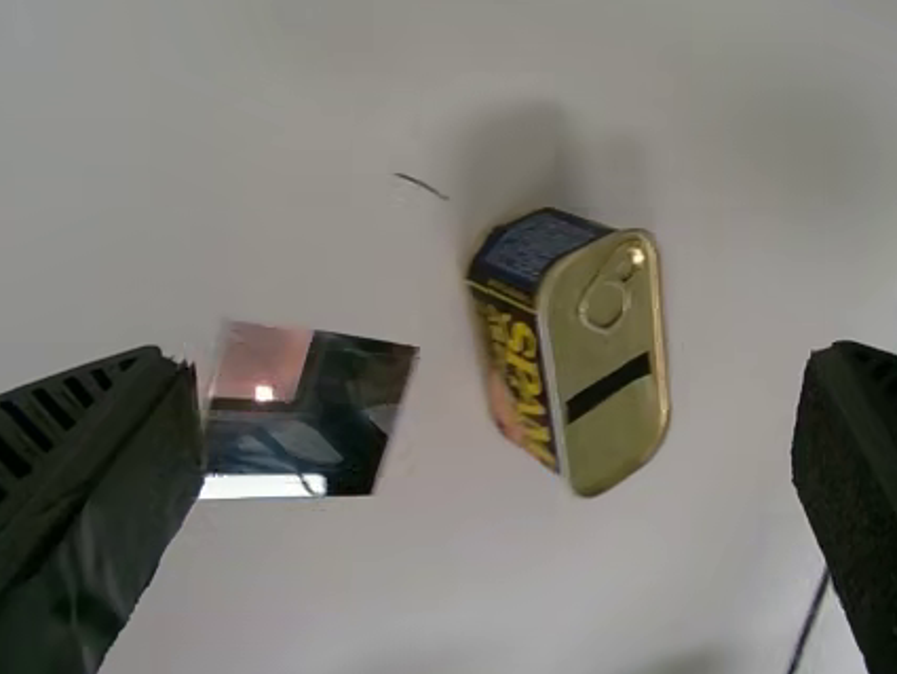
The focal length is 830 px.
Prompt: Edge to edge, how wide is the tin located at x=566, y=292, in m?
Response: 0.068 m.

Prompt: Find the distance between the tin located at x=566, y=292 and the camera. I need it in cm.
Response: 26.9 cm.

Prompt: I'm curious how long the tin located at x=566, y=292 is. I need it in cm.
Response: 10.4 cm.

